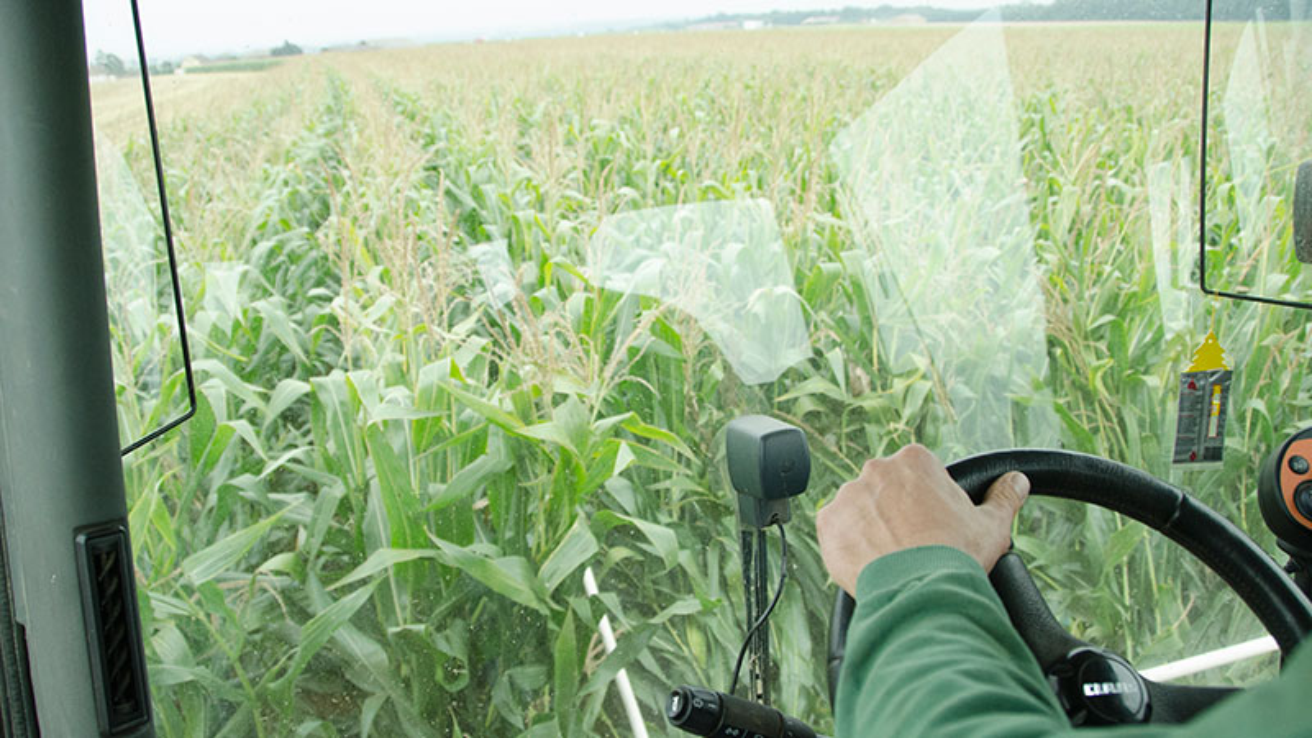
- How far are the steering wheel hub at (1099, 687) and the surface at (476, 487) from each other? Roughly is fine. Say it as you would aloud.
- Seventy-five centimetres.
- Can you tell how far the steering wheel hub at (1099, 687) is from the camera? Roughly is fine. Say it as you would aloud.
- One hundred eleven centimetres.
- Depth of the surface at (476, 487) from the viewer? Roughly is fine. Say it as you would aloud.
- One hundred sixty-two centimetres.
- How far is the surface at (214, 130) from where the picture was taken? Roughly is fine. Say it as you would aloud.
- One hundred fifty-four centimetres.
